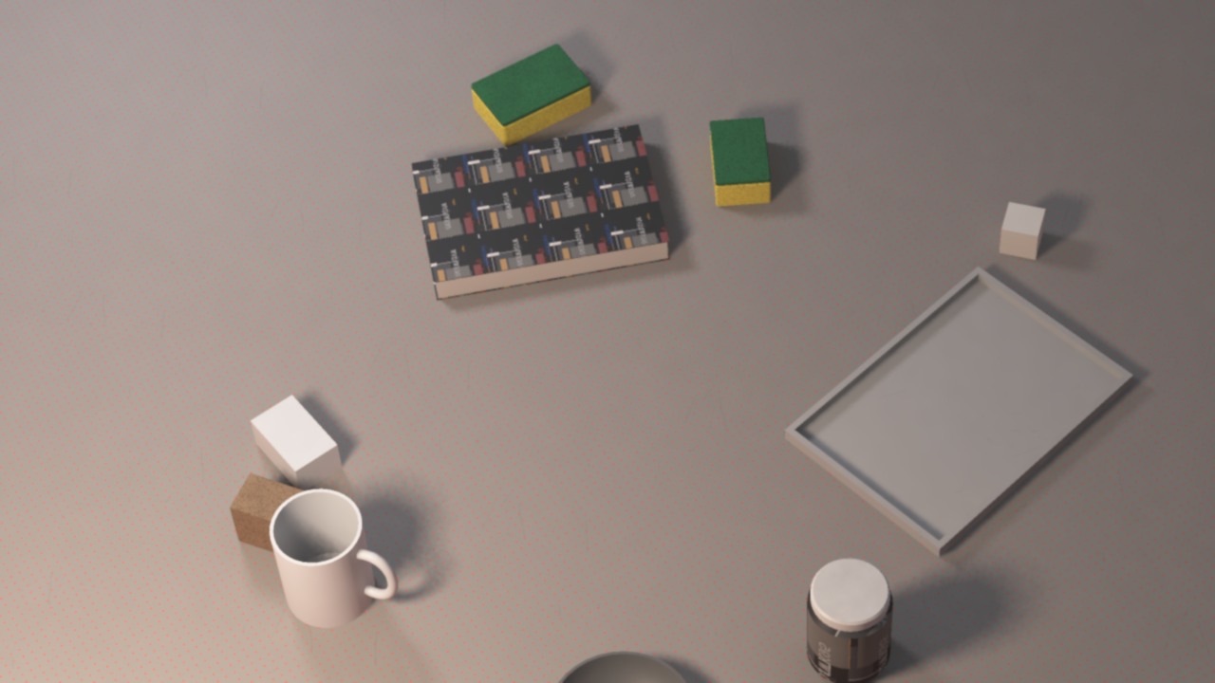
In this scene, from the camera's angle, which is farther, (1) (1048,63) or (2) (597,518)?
(1) (1048,63)

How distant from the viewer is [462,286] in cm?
293.9

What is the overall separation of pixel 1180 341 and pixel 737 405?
1.502 ft

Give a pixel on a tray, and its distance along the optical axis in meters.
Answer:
(958, 410), 2.821 meters

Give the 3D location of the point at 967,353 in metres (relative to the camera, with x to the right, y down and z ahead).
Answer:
(0.367, 0.012, 2.864)

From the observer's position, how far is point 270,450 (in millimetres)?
2810

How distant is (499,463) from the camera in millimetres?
2813

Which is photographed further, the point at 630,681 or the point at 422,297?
the point at 422,297

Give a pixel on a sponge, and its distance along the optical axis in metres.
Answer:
[739,161], 2.991 metres

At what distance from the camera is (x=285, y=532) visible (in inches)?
105.77

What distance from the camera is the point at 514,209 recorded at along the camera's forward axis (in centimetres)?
297.9

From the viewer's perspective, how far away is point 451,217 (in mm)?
2976

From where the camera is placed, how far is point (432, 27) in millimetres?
3192

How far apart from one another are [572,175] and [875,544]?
1.811 feet

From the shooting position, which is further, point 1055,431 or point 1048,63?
point 1048,63

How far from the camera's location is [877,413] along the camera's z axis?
2824 millimetres

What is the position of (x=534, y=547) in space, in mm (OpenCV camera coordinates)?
(-71, 202, 2748)

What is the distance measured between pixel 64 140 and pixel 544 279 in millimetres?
580

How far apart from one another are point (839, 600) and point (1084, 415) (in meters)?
0.385
